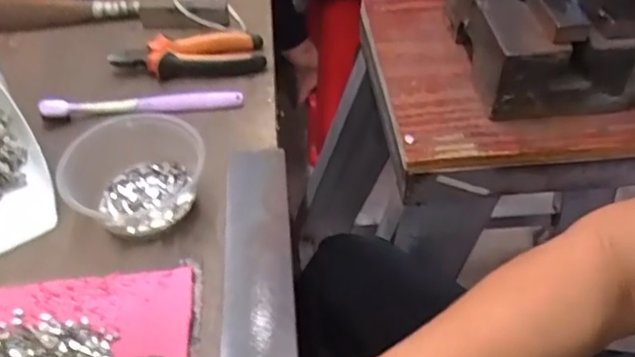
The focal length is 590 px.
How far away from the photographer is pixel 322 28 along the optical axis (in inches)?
51.95

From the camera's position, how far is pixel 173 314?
0.395m

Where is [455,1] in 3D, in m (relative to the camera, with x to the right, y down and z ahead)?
(0.150, -0.193, 0.640)

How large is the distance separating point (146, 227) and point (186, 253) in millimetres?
36

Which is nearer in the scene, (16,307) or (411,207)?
(16,307)

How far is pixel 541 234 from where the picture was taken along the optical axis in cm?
123.3

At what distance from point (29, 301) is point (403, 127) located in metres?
0.358

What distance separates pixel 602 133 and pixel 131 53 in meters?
0.471

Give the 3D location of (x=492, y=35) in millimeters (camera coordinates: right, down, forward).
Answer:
(168, -137, 563)

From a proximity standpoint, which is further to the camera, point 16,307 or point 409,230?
point 409,230

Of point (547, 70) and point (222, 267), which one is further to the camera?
point (547, 70)

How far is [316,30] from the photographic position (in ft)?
4.357

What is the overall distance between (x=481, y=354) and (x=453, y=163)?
0.876 ft

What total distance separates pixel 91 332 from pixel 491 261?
1.022 meters

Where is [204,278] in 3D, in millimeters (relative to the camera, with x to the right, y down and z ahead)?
(-82, 73, 426)

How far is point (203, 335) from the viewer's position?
0.396m

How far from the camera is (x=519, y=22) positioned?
0.567 metres

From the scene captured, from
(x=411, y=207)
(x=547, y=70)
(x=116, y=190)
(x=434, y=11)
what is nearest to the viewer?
(x=116, y=190)

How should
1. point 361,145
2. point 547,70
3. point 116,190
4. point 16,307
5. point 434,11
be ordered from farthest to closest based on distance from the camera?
point 361,145 > point 434,11 > point 547,70 > point 116,190 > point 16,307

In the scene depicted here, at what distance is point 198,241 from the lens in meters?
0.443

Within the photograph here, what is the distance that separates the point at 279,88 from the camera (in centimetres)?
139.2

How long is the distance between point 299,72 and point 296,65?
1.8 cm

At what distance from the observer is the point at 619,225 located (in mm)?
366
